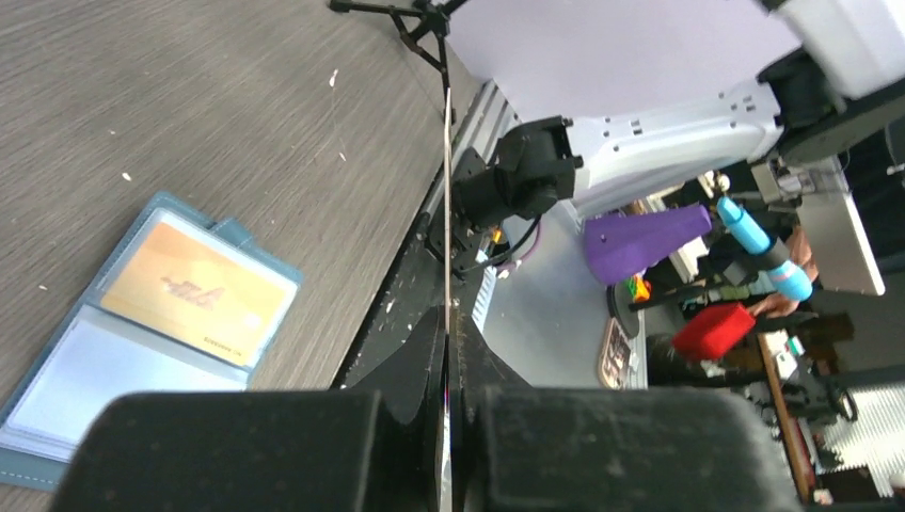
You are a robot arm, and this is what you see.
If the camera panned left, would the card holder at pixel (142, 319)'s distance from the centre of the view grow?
No.

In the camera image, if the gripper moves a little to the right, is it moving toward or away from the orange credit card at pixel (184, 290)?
Away from.

